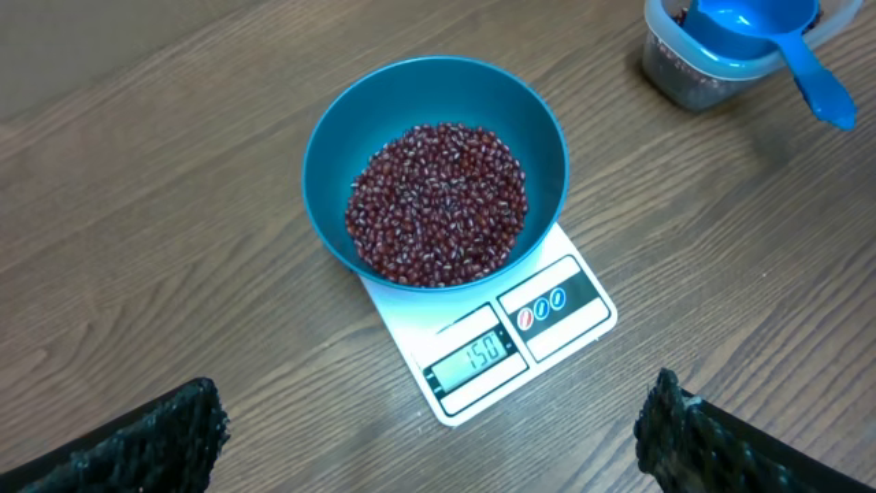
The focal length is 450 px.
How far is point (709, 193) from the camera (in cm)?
37.1
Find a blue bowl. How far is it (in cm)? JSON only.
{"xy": [430, 89], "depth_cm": 32.7}
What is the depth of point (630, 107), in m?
0.41
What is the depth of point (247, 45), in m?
0.46
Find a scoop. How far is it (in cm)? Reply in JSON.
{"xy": [761, 21], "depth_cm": 37.8}
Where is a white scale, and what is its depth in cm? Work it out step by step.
Pixel: (482, 336)
Endpoints: (402, 356), (580, 257)
Apparent span = √((580 − 402)² + (356 − 257)²) = 204 px
True span ≈ 15.2 cm
Depth = focal length × true span / apparent span = 450 × 15.2 / 204 = 33.5 cm
